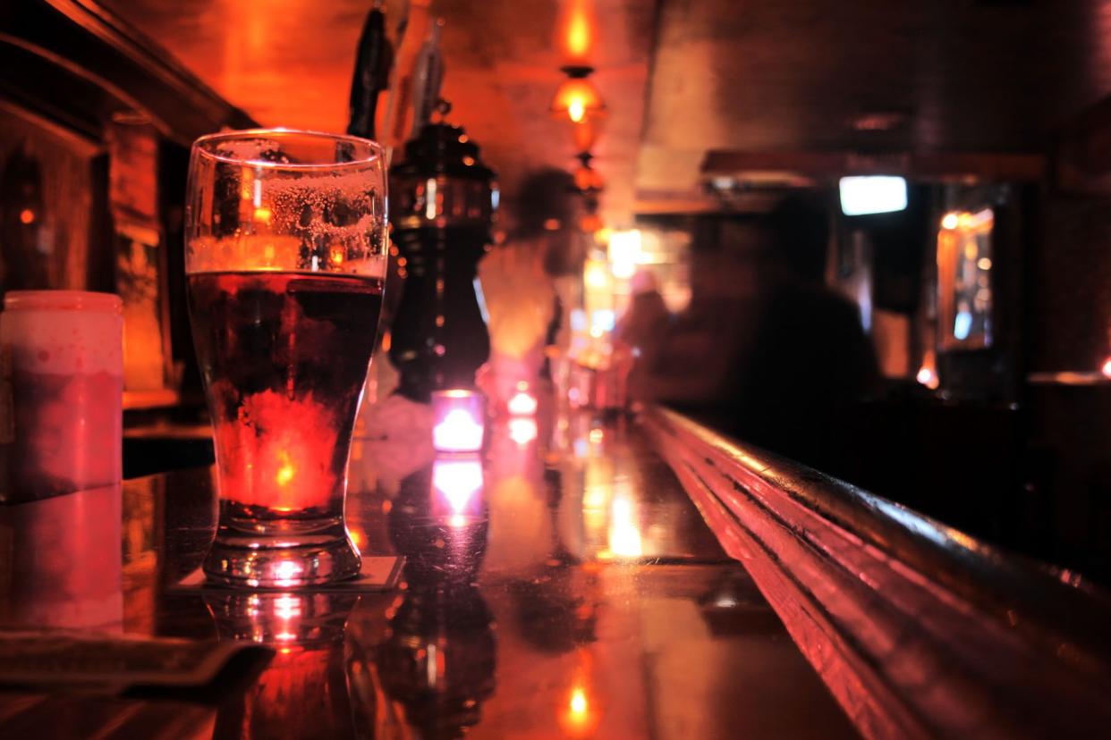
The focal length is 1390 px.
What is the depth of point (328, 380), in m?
1.037
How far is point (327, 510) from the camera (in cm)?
103.1
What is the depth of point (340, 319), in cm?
103.6
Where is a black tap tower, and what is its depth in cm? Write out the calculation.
Pixel: (441, 261)
Endpoints: (426, 400), (444, 110)
Span in the image = sqrt((444 - 426)^2 + (400 - 110)^2) = 291 px
Actual span ≈ 38.0 cm
Distance from the camera = focal length * actual span / span in the image = 1390 * 38.0 / 291 = 181.5 cm
